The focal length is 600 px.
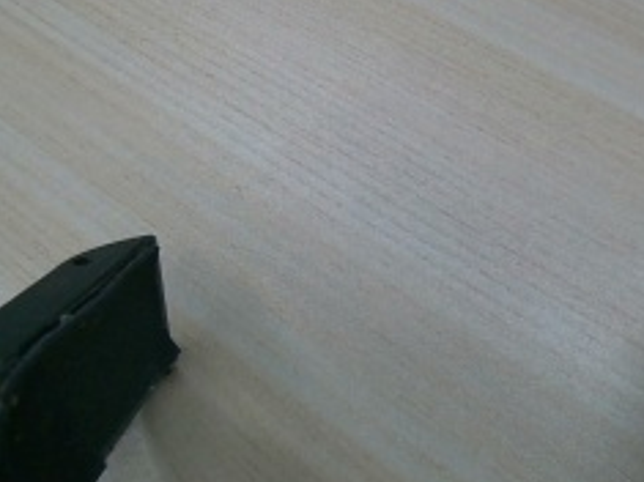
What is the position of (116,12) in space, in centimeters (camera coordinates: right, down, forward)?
(-4.7, -5.3, 14.3)

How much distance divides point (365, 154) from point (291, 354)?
0.139 feet

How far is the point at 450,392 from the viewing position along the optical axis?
101 millimetres

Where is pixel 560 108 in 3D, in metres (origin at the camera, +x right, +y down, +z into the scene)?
(0.050, -0.028, 0.120)

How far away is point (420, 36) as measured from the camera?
13.1 cm

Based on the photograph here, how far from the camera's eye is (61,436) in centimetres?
6.9

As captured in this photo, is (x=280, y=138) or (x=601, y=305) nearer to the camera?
(x=601, y=305)

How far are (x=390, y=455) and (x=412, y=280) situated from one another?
0.101ft

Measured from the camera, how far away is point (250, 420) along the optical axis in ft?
0.342

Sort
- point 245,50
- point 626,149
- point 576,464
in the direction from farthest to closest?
point 245,50 → point 626,149 → point 576,464

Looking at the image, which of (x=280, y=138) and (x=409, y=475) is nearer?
(x=409, y=475)

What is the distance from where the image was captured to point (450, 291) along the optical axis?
4.25 inches

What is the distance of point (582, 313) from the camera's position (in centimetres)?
10.3

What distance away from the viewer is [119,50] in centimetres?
13.9

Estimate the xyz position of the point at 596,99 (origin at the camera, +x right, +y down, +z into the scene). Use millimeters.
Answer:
(58, -30, 119)

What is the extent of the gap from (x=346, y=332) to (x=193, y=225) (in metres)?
0.037

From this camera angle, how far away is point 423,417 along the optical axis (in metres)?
0.100

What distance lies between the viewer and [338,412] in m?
0.103

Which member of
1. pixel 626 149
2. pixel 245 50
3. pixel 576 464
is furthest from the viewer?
pixel 245 50

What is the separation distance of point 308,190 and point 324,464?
2.00 inches

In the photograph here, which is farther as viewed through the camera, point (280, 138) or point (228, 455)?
point (280, 138)
